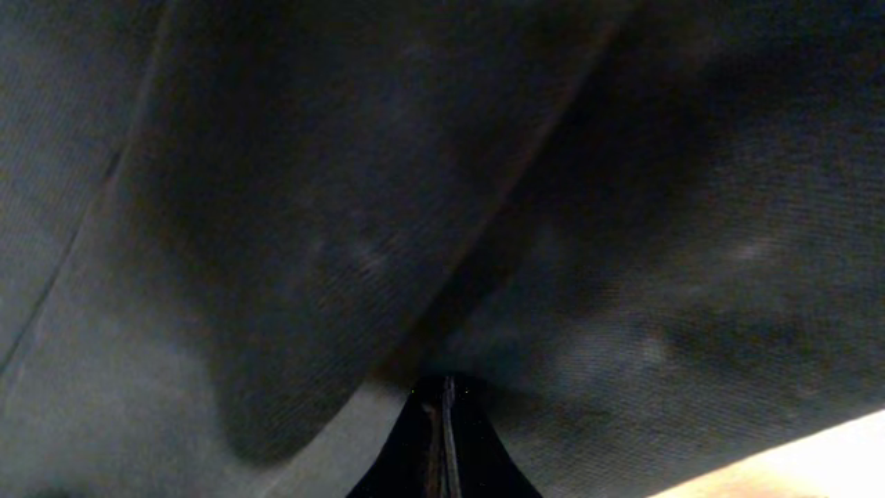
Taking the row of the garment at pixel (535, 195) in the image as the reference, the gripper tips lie below it.
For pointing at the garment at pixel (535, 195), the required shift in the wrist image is up.
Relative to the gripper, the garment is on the right.
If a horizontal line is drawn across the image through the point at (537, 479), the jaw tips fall above it.
